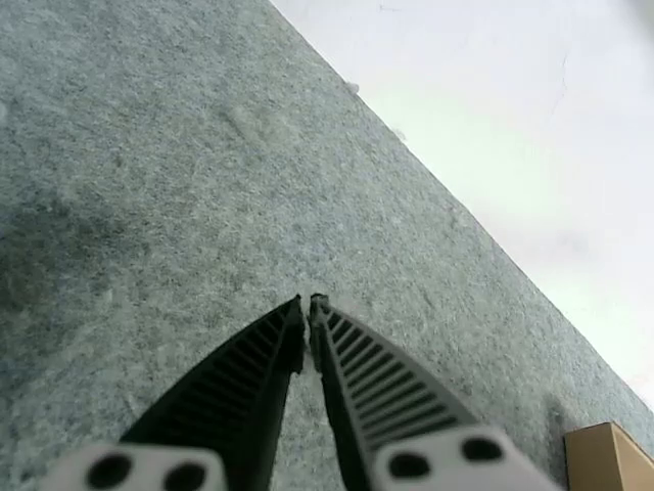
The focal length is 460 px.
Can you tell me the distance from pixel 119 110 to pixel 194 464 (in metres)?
0.21

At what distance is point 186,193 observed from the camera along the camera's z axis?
0.774ft

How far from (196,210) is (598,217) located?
0.38m

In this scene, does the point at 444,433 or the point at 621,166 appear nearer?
the point at 444,433

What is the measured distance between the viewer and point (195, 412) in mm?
89

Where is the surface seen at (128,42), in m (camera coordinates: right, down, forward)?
(-0.111, -0.114, 0.261)

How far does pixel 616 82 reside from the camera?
1.212 ft

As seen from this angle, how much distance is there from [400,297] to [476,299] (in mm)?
109

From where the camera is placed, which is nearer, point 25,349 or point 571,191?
point 25,349

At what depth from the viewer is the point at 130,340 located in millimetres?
181

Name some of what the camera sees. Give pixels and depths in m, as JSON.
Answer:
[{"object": "cardboard box", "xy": [613, 454], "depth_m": 0.338}]

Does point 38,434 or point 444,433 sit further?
point 38,434

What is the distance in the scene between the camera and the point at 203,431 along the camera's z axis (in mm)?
84

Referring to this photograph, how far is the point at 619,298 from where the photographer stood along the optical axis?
0.48 meters

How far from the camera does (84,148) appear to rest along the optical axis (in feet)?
0.69

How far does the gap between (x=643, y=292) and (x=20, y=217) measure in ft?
1.73

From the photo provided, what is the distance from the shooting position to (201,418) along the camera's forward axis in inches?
3.43

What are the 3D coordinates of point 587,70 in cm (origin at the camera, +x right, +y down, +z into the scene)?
(20.9, -14.0, 37.0)
